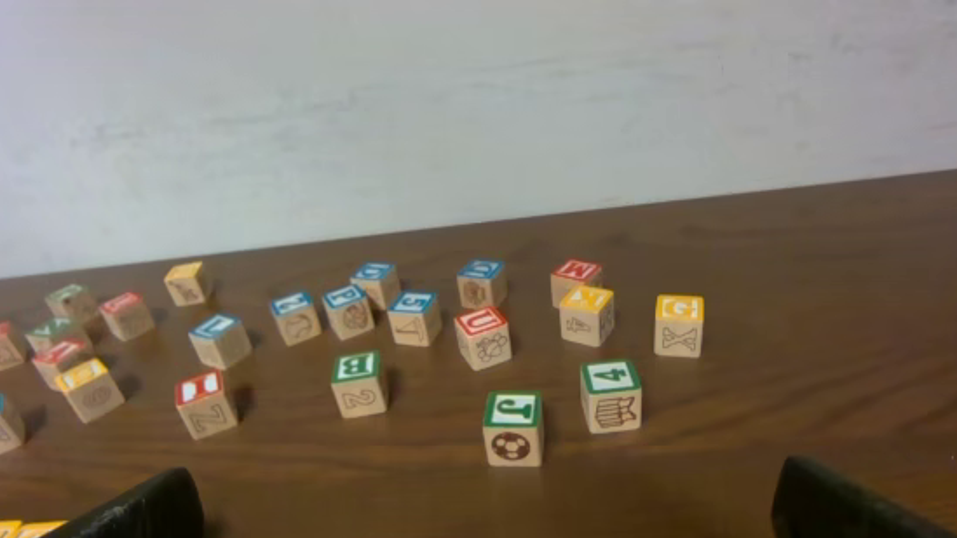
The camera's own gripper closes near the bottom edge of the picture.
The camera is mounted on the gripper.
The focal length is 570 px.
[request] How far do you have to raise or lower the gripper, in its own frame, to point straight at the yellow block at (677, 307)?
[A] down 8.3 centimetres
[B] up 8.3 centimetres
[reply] [A] down 8.3 centimetres
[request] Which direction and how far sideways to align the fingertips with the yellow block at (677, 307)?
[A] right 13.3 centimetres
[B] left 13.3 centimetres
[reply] [A] right 13.3 centimetres
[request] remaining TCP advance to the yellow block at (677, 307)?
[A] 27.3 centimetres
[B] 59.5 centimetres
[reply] [A] 27.3 centimetres
